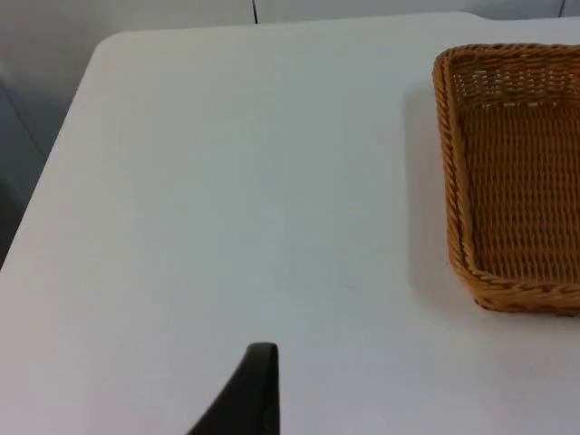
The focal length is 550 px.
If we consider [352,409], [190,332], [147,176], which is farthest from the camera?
[147,176]

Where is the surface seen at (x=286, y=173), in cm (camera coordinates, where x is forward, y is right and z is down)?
(56.6, -0.7, -5.5)

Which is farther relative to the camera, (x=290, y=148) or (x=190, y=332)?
(x=290, y=148)

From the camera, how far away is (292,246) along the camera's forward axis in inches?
19.89

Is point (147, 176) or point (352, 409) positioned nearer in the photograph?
point (352, 409)

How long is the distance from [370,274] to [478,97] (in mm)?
241

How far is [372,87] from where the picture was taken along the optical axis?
25.36 inches

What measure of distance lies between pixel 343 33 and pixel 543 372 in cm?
48.5

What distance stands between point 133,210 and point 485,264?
331 millimetres

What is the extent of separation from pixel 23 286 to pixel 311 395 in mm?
278

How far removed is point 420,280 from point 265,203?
0.17 meters

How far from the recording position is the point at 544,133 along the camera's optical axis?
55.3 cm

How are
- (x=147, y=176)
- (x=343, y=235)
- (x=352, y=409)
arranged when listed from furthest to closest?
1. (x=147, y=176)
2. (x=343, y=235)
3. (x=352, y=409)

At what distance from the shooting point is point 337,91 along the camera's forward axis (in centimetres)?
64.4

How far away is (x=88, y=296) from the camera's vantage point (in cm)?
48.8

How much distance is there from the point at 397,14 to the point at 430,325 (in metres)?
0.46

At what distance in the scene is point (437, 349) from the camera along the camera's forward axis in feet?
1.41

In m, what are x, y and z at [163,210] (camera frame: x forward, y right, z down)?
(0.546, -0.128, -0.017)

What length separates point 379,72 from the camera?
66.1 cm

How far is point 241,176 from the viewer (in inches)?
22.37

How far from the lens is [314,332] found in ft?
1.47

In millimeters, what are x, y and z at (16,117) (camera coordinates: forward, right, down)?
(876, -432, -172)

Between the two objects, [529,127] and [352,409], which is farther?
[529,127]
